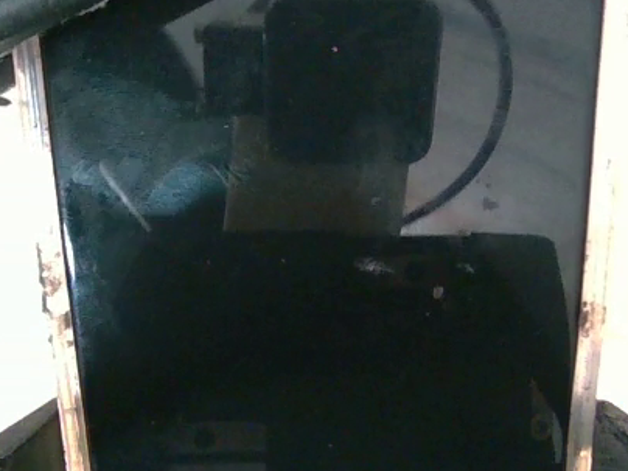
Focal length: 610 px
How long would a straight line from the phone at pixel x=314, y=244 to the surface at x=523, y=118 be in centimeters?
3.1
How far into the scene is the surface at x=523, y=118, counting from the camera in centimeters?
7.6
Any idea how far the surface at x=182, y=310 is from the surface at x=275, y=375 in centimeters?
1.5
how far is it the surface at x=355, y=241 to the surface at x=477, y=283
(Unit: centimeters)
1.7
Along the viewing direction, how far away is the phone at pixel x=314, y=244 in centimeters?
7.9
What's the distance between the surface at x=78, y=100 and the surface at x=268, y=95 in centimeters?
2.3
The surface at x=275, y=375 is how far from the camera in centimeters?
8.3
Please report the distance between the lens and the surface at x=182, y=310. (Unit: centimeters)
8.1
